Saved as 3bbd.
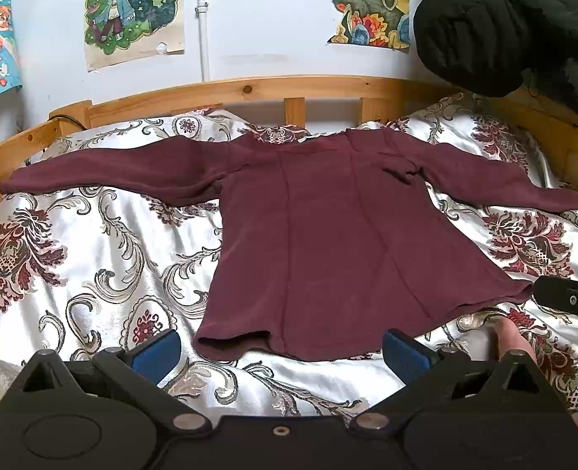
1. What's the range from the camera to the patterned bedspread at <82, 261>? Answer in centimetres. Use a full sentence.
Judging by eye, the patterned bedspread at <82, 261> is 29.6 cm from the camera.
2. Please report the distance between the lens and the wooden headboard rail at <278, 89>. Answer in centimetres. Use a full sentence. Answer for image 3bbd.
The camera sees the wooden headboard rail at <278, 89> at a depth of 64.8 cm.
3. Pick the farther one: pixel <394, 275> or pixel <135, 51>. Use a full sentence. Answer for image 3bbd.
Of pixel <394, 275> and pixel <135, 51>, the camera is farther from pixel <135, 51>.
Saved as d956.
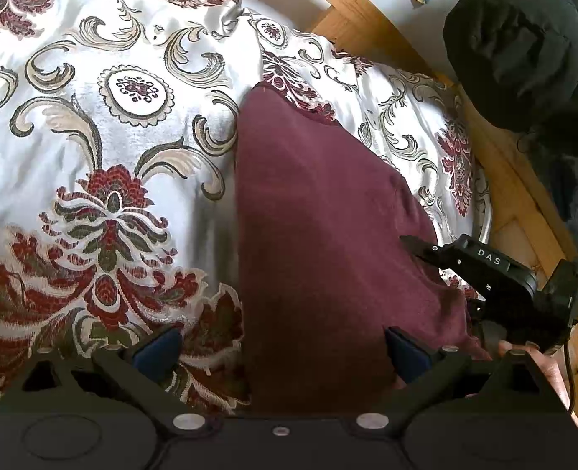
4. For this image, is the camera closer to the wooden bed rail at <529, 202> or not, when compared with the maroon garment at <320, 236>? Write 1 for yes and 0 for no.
0
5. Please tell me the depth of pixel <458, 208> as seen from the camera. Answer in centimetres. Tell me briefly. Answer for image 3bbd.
The range from the camera to pixel <458, 208> is 47.9 cm.
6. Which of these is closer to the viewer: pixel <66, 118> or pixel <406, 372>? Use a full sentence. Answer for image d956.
Between pixel <66, 118> and pixel <406, 372>, the lens is nearest to pixel <406, 372>.
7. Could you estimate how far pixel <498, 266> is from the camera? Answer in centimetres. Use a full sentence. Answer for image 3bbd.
From where the picture was taken, pixel <498, 266> is about 34.2 cm away.
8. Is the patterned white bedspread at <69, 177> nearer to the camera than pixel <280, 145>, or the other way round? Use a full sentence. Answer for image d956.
Checking pixel <280, 145> against the patterned white bedspread at <69, 177>, the one with less depth is the patterned white bedspread at <69, 177>.
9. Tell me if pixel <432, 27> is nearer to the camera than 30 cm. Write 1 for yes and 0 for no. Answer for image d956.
0
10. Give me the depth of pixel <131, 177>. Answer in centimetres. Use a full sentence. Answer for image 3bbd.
From where the picture was taken, pixel <131, 177> is about 41.6 cm away.
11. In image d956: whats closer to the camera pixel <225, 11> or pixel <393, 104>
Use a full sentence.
Of pixel <225, 11> and pixel <393, 104>, the shallower in depth is pixel <225, 11>.
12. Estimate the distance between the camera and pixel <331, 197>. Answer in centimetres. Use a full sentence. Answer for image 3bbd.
Judging by eye, pixel <331, 197> is 48.5 cm from the camera.
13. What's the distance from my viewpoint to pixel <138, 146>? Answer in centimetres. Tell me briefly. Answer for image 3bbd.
Measured from the camera, pixel <138, 146> is 45.1 cm away.
